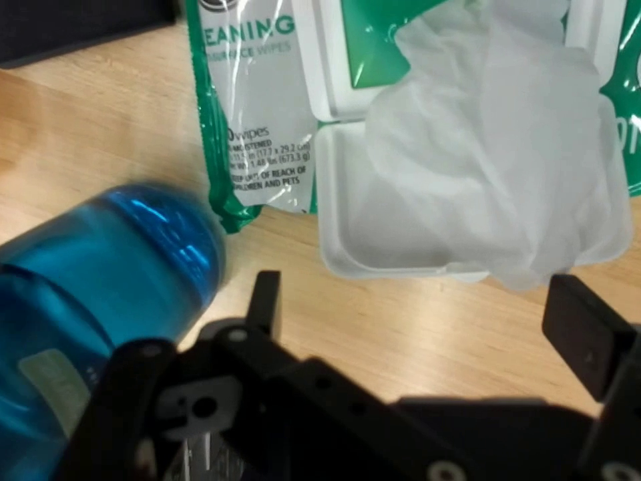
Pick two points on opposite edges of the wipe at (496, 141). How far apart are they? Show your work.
True size ≈ 8.0 cm
Edges: (387, 180), (609, 101)
Size in the image = √((609 - 387)² + (180 - 101)²) = 236 px
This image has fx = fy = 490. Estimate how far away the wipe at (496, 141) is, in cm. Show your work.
Depth = focal length · true size / size in the image = 490 · 8.0 / 236 = 16.6 cm
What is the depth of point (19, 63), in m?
0.256
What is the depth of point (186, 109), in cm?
25.9
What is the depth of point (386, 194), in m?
0.183
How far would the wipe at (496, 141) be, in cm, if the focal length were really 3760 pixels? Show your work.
Depth = focal length · true size / size in the image = 3760 · 8.0 / 236 = 127.5 cm
